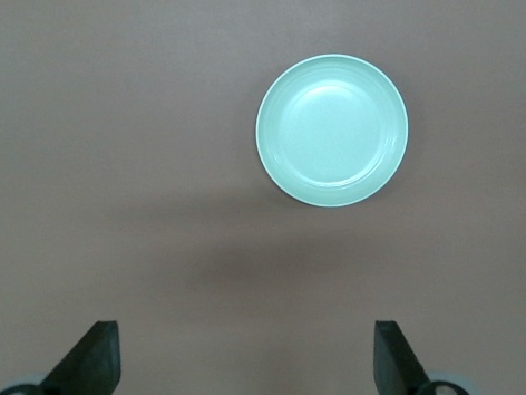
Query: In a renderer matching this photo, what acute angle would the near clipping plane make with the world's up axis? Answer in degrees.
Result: 77
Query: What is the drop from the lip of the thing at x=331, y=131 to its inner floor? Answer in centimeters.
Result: 1.8
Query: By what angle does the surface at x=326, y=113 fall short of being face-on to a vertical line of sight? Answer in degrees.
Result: 1
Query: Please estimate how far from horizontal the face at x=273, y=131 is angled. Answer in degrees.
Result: 24
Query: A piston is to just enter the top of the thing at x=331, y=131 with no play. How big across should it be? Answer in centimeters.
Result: 18.4
